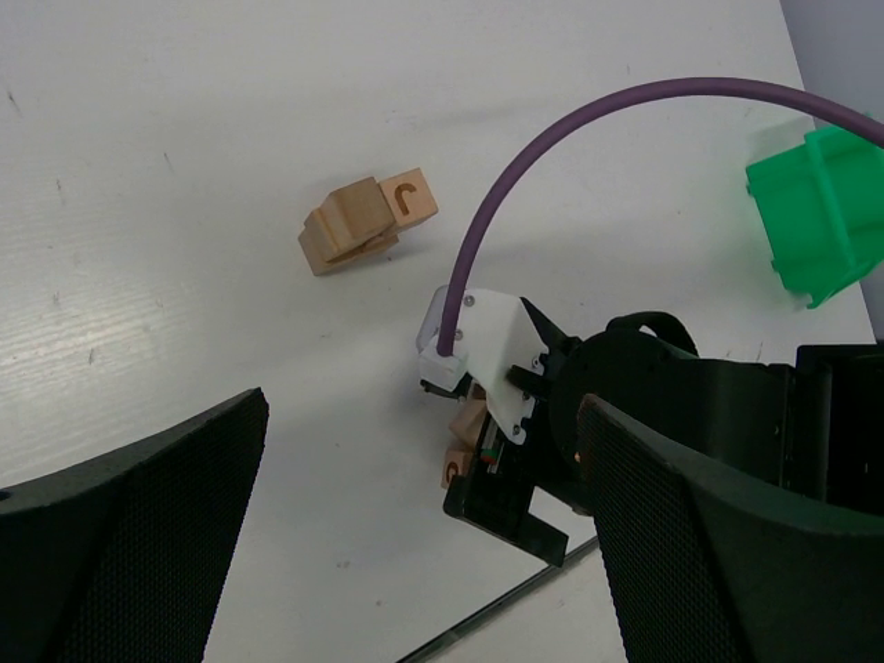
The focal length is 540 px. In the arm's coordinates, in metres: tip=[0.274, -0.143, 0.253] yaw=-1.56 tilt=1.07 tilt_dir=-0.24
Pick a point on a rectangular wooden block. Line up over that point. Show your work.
Rectangular wooden block: at (406, 192)
Going straight down, the gripper lands at: (284, 402)
Gap right in the picture ≈ 0.051 m
Gap up in the picture ≈ 0.125 m
Picture right, in the arm's axes = (cos(yaw), sin(yaw)) = (cos(-1.56), sin(-1.56)) = (0.011, -1.000)
Picture up, in the arm's axes = (-sin(yaw), cos(yaw)) = (1.000, 0.011)
Move = gap right · picture right + gap up · picture up = 0.051 · (0.011, -1.000) + 0.125 · (1.000, 0.011) = (0.126, -0.050) m
Target = tip + move = (0.274, -0.143) + (0.126, -0.050) = (0.400, -0.193) m
Length of the move = √(0.126² + (-0.050)²) = 0.136 m
Already lined up (within 0.02 m)? 0.136 ≥ 0.02, so no
